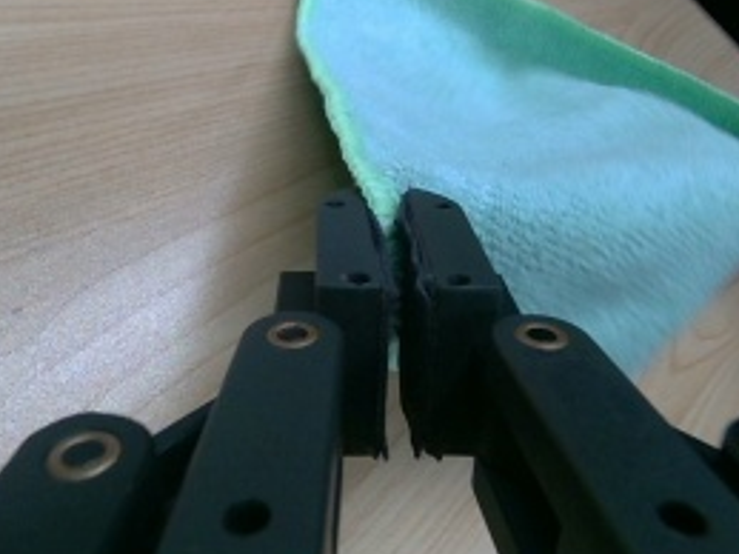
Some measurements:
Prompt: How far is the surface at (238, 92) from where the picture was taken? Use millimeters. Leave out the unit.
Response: 193

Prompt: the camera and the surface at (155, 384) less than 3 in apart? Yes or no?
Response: no

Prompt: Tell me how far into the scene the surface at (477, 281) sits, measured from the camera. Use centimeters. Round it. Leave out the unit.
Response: 8

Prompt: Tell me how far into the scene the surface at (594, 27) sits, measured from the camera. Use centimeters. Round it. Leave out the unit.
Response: 36

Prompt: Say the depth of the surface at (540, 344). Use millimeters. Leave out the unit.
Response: 75

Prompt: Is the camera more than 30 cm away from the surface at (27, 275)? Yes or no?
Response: no

